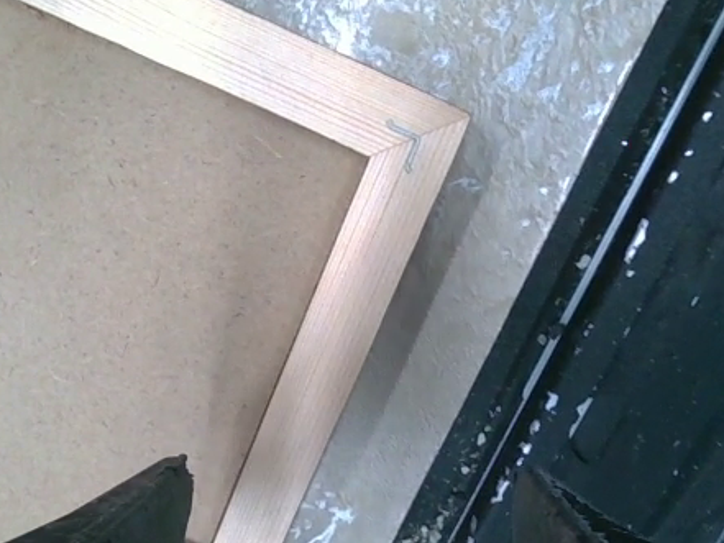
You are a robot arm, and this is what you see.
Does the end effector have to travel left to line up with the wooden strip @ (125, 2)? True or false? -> True
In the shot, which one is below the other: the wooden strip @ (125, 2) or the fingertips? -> The fingertips
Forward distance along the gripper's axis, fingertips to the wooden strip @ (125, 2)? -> Approx. 7.1cm
